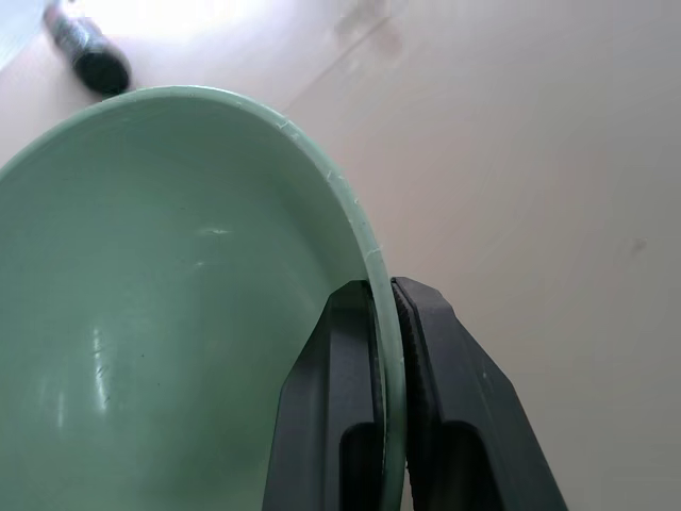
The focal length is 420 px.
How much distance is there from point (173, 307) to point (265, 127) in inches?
2.82

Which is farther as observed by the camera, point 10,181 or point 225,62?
point 225,62

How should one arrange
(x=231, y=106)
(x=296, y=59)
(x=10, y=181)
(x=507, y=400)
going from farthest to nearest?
1. (x=296, y=59)
2. (x=10, y=181)
3. (x=231, y=106)
4. (x=507, y=400)

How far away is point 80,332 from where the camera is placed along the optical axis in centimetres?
13.4

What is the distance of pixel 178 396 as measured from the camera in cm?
12.5

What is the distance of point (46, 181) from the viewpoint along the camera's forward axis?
0.120m

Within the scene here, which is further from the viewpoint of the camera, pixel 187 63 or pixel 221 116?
pixel 187 63

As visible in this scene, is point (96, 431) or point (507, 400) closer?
point (507, 400)

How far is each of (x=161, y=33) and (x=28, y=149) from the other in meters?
0.242

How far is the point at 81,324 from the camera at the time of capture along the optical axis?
134mm

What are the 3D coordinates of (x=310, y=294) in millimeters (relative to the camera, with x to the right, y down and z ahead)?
(-9, 11, 116)

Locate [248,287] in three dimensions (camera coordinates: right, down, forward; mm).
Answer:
(-27, 10, 124)

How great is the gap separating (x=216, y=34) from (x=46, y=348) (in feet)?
0.755

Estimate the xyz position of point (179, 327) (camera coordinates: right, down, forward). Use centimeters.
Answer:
(-5.1, 2.3, 13.0)

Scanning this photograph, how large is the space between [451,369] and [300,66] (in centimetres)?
20.6

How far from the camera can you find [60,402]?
0.128 m

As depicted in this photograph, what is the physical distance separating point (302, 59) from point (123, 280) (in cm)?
15.6

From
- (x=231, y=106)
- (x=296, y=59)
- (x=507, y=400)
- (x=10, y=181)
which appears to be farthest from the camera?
(x=296, y=59)

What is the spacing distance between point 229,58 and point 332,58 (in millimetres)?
78

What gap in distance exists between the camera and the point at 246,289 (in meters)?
0.124

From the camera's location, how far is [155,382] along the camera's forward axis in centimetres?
12.8

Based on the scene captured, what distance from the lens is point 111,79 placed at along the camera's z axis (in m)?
0.284

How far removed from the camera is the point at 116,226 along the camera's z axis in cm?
12.8
